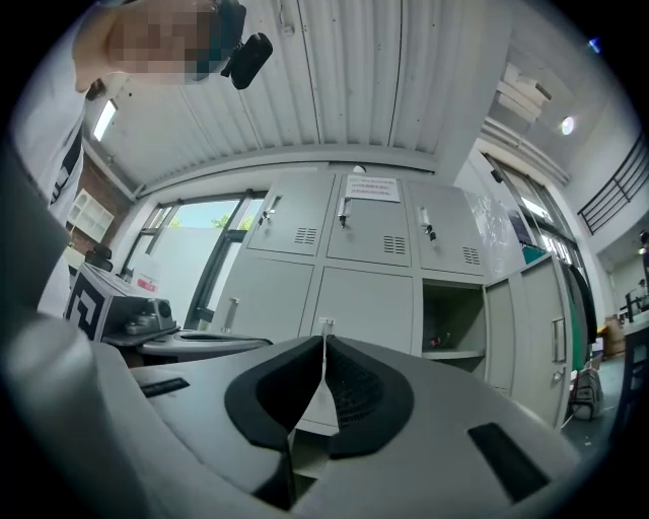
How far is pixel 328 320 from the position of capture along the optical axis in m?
0.380

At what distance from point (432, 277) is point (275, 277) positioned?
470 mm

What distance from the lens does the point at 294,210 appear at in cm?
56.2

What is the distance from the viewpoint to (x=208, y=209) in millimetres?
1852

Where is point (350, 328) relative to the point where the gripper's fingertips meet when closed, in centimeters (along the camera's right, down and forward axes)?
(7.3, 12.5, 25.8)

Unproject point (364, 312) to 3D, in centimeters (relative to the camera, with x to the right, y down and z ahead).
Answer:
(10.5, 14.1, 37.9)

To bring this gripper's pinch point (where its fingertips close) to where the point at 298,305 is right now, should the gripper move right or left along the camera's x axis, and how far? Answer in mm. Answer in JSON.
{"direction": "left", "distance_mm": 63}

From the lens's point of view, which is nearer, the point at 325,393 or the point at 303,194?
the point at 325,393

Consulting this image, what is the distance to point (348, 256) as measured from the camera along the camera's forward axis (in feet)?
1.487

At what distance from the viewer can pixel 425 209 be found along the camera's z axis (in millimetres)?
506

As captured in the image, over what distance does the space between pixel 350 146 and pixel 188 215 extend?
98.56 inches

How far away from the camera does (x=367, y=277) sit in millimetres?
420

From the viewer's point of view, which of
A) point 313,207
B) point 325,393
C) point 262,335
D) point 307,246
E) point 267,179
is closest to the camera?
point 325,393

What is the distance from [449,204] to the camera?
1.670 ft

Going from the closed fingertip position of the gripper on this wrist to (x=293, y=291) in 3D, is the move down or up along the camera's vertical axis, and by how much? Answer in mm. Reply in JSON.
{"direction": "down", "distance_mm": 40}

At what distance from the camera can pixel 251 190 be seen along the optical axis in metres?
1.770

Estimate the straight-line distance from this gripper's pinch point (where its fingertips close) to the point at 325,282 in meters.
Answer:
0.320

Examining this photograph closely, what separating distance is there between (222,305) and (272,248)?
0.807ft

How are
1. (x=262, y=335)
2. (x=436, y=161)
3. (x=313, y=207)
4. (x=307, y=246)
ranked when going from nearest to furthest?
(x=262, y=335) → (x=307, y=246) → (x=313, y=207) → (x=436, y=161)

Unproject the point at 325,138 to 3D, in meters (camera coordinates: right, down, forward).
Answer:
(0.007, -1.262, 1.359)

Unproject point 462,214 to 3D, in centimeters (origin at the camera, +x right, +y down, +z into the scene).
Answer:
(56.1, -18.0, 48.1)

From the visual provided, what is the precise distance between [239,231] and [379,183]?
1.406m

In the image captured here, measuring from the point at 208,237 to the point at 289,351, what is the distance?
2.013m

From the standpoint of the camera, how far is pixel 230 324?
1.275 ft

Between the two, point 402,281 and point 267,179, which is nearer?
point 402,281

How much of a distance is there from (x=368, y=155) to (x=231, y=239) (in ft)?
5.294
